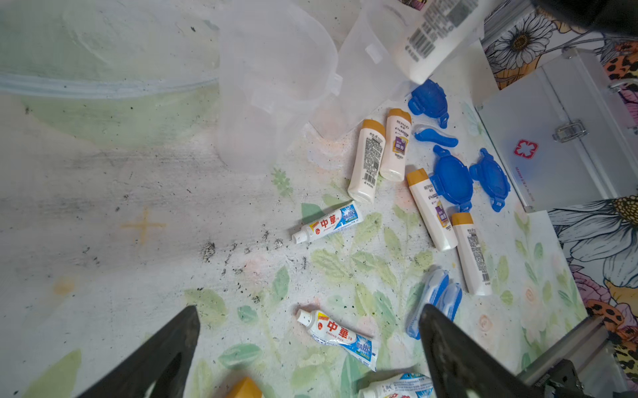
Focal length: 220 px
(1) how much left or right till im lined up with the toothpaste tube near [326, 332]
Solution: Right 1.5 cm
(2) what's the side-to-side gap from the fingers to the small white bottle near [399, 119]
A) left 14.2 cm B) right 14.2 cm
Solution: B)
(3) Would moving the gripper 56 cm in its pointing direction leave it still before the small white bottle near [399, 119]?
A) Yes B) No
Solution: B)
